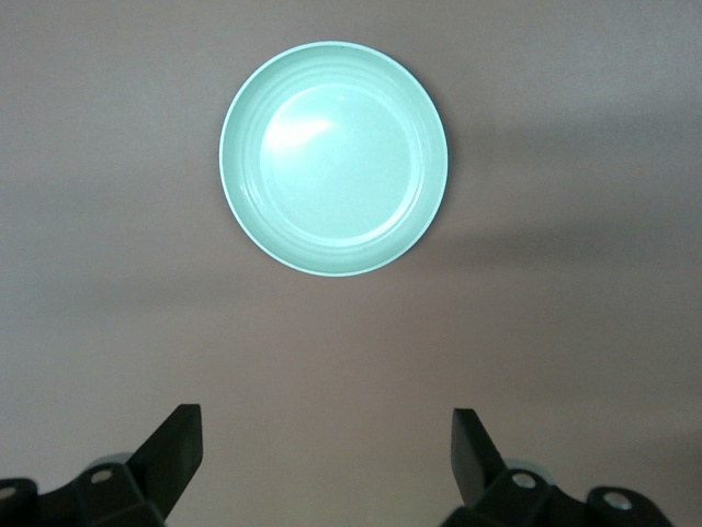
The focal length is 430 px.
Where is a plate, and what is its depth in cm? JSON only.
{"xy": [335, 153], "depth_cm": 38.6}
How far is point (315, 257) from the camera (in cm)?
40.9
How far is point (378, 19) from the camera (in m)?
0.35
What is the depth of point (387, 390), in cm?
46.7
